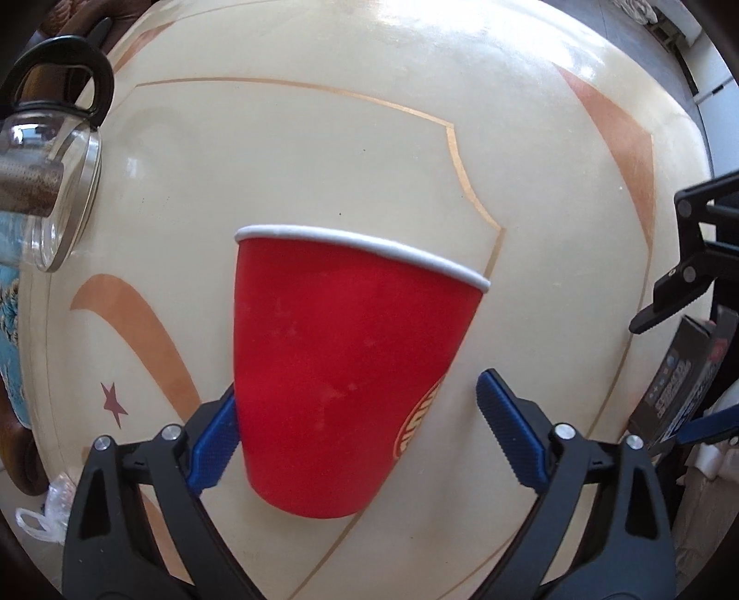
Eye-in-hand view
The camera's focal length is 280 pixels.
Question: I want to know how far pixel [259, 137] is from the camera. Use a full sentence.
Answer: From the lens, pixel [259, 137] is about 12.8 cm away.

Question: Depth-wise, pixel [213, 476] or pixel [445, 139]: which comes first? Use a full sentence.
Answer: The nearer to the camera, of pixel [213, 476] and pixel [445, 139], is pixel [213, 476].

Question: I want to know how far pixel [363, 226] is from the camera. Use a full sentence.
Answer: The depth of pixel [363, 226] is 12.4 cm.

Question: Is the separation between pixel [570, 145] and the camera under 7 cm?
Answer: no

